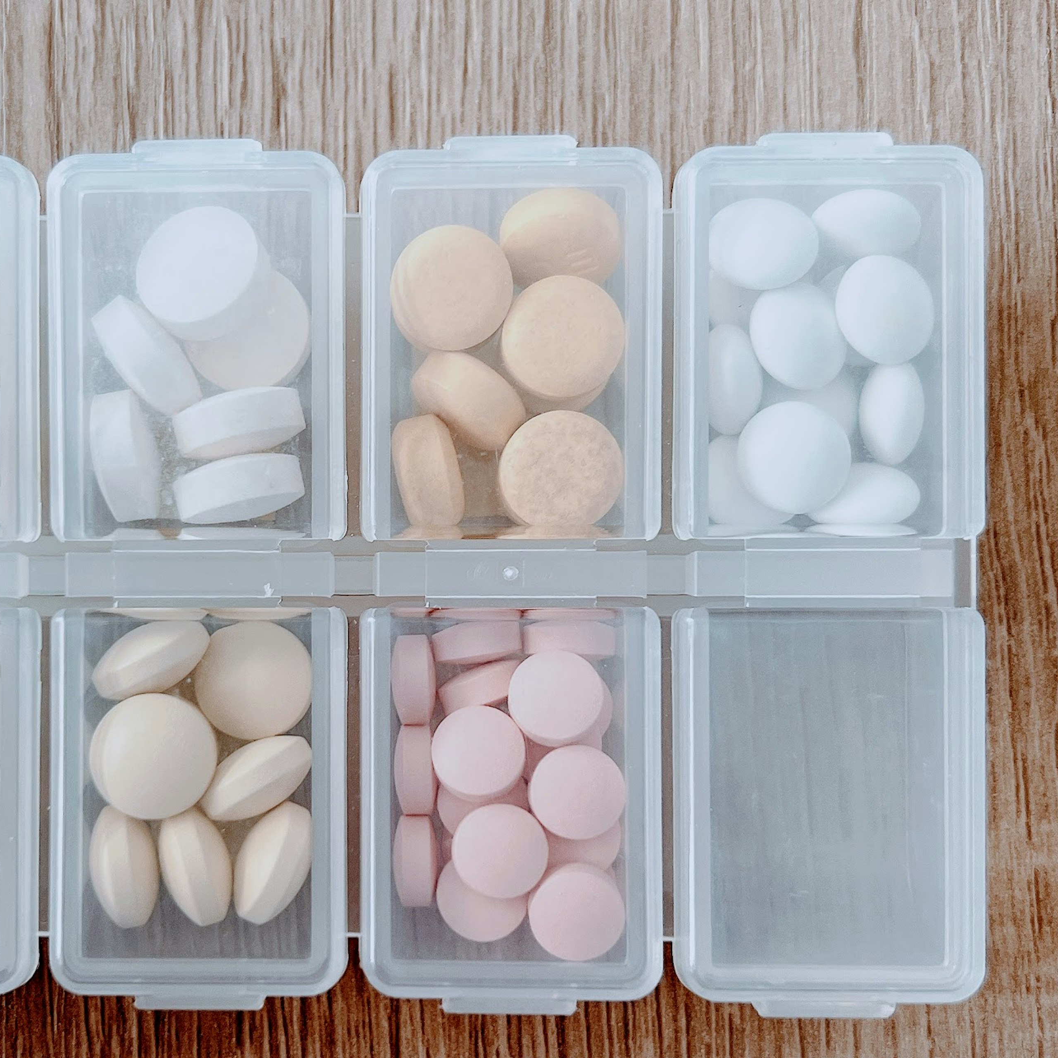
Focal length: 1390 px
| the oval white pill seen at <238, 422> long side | 1.1 cm |
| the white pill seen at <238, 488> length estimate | 1.1 cm |
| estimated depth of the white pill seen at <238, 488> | 12.5 cm |
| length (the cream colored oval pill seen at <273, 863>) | 1.2 cm |
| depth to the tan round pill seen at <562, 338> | 12.6 cm |
